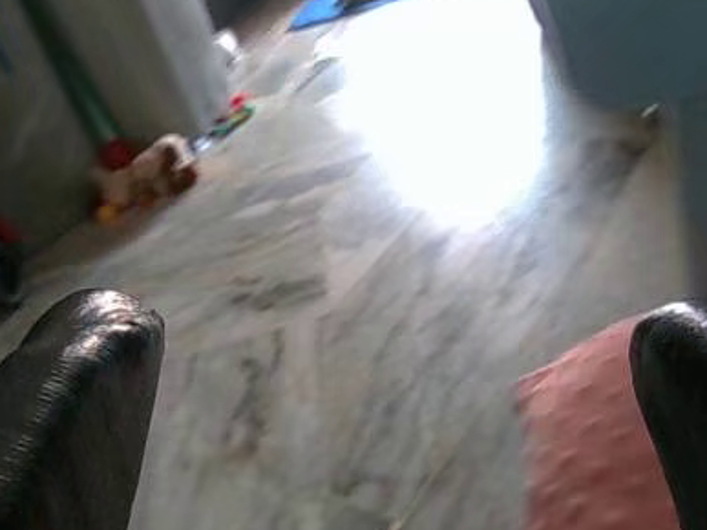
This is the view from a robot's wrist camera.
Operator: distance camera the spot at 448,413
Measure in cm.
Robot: 92.6 centimetres.
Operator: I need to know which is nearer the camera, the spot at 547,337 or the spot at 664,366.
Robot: The spot at 664,366.
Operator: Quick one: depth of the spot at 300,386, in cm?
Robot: 105.3 centimetres.
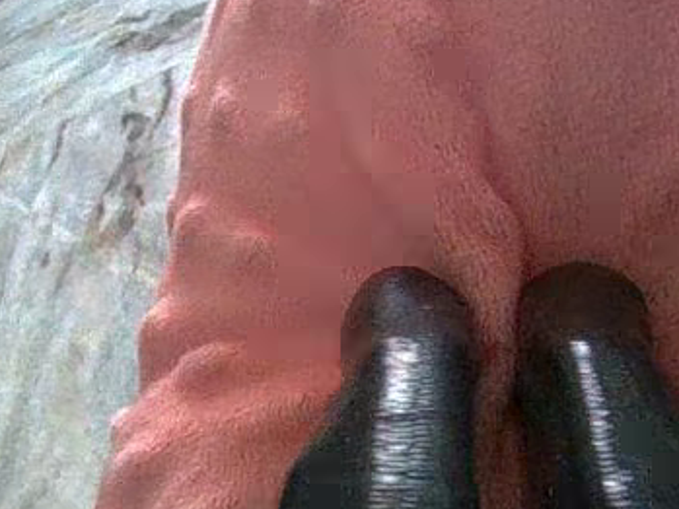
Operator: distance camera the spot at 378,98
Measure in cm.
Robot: 10.9 centimetres.
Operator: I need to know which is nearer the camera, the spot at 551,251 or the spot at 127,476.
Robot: The spot at 551,251.
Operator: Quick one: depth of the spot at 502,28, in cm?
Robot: 9.9 centimetres.
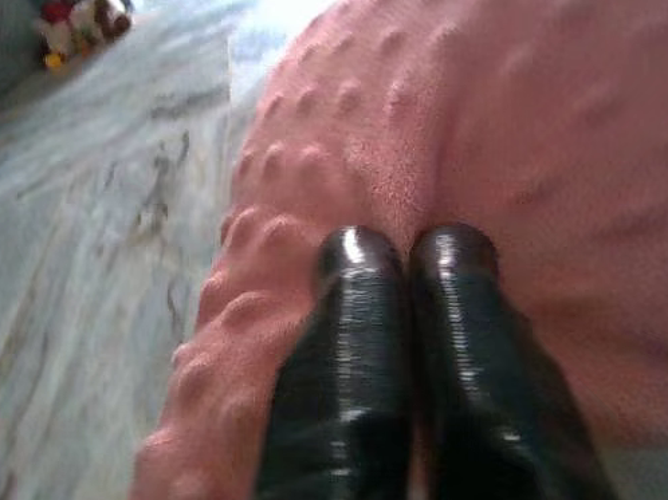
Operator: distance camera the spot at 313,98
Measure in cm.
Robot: 14.7 centimetres.
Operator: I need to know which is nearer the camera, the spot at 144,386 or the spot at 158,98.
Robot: The spot at 144,386.
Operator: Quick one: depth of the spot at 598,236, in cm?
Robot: 9.2 centimetres.
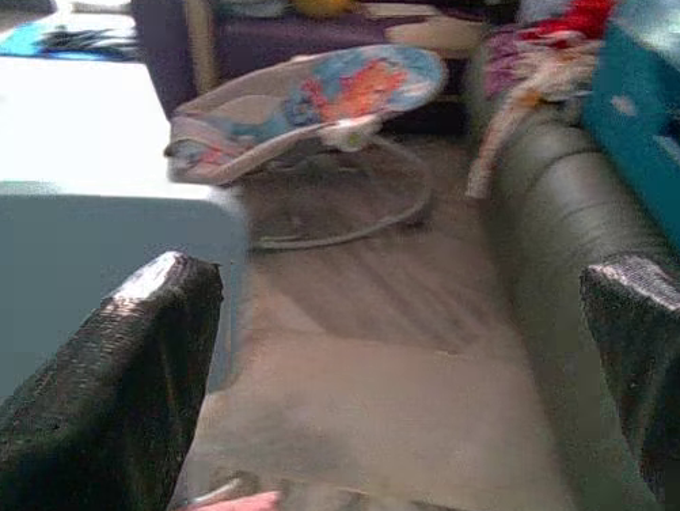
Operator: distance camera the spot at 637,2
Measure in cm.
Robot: 80.9 centimetres.
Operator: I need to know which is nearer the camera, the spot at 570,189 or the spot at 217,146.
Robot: The spot at 570,189.
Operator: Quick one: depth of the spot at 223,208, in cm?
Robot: 40.8 centimetres.
